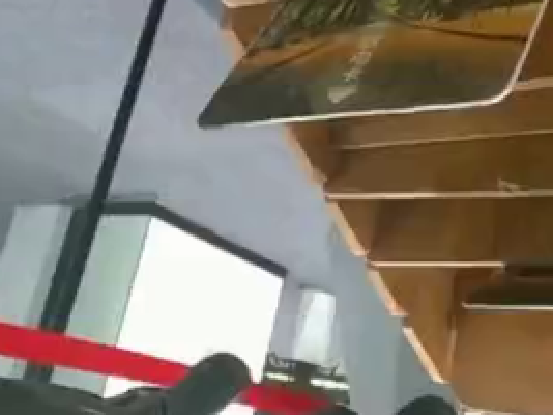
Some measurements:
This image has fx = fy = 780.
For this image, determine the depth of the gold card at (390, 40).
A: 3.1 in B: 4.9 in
B

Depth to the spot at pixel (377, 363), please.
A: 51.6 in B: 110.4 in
A

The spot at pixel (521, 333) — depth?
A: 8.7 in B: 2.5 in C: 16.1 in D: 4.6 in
A

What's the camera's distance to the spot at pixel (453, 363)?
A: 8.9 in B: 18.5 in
A

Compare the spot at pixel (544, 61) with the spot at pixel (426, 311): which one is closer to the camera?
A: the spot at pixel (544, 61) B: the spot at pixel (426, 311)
A

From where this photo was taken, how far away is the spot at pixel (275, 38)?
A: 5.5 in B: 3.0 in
A

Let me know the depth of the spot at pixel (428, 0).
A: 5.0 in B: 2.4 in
A

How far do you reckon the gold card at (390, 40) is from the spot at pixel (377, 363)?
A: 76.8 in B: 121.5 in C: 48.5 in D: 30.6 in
C

